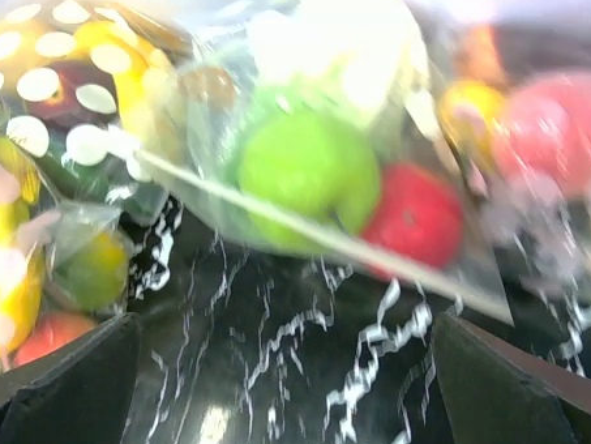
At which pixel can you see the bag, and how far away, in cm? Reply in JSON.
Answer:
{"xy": [261, 136], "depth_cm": 28.4}

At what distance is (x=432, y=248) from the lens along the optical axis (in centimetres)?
30.6

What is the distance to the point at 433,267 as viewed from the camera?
0.310 meters

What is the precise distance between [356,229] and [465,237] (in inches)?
3.07

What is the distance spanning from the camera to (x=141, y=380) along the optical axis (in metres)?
0.404

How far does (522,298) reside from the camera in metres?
0.359

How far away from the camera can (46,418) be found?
90 millimetres

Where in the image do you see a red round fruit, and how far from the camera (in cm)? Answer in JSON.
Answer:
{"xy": [416, 214], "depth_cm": 30.2}

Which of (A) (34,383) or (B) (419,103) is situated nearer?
(A) (34,383)

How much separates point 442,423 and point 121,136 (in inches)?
12.03

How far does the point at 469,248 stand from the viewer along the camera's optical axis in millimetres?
320

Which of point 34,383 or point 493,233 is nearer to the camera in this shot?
point 34,383

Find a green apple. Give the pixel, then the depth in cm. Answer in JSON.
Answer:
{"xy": [305, 169], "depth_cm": 26.8}

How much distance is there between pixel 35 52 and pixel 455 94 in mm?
298

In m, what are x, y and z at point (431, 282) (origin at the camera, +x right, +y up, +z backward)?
(0.084, -0.038, -0.316)

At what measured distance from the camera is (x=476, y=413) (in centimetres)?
11.3

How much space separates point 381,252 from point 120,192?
197mm

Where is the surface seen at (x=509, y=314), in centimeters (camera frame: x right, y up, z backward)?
(14.7, -6.3, -34.6)

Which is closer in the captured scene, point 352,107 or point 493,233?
point 352,107

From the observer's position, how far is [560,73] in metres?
0.294
